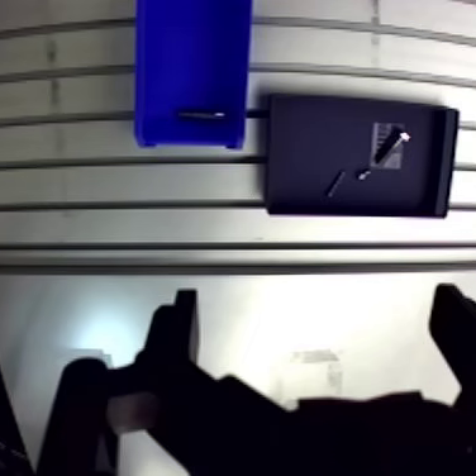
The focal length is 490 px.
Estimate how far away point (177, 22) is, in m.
0.46
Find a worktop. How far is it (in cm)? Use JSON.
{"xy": [77, 203], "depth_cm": 53.4}
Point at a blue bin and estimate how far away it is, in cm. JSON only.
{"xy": [156, 77], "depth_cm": 47.6}
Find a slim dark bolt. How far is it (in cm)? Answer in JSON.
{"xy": [201, 115], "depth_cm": 49.0}
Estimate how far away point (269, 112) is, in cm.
48.2
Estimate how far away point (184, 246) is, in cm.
55.4
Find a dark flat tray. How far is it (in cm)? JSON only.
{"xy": [305, 138], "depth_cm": 50.7}
